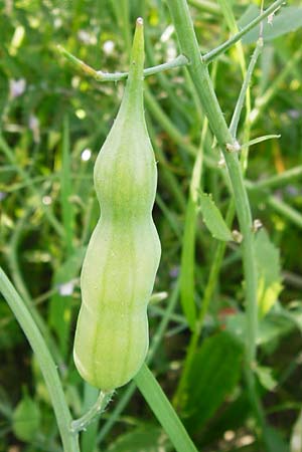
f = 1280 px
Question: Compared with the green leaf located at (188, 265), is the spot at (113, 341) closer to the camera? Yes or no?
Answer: Yes.

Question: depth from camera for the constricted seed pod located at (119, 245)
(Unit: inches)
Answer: 7.6 inches.

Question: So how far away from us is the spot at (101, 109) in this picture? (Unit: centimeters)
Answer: 32.1 centimeters.

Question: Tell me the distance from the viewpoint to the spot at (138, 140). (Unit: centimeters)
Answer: 18.7 centimeters.

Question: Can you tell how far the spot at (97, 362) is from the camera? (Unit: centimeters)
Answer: 20.1 centimeters.

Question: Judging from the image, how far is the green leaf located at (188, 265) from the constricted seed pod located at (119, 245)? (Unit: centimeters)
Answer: 6.1 centimeters.

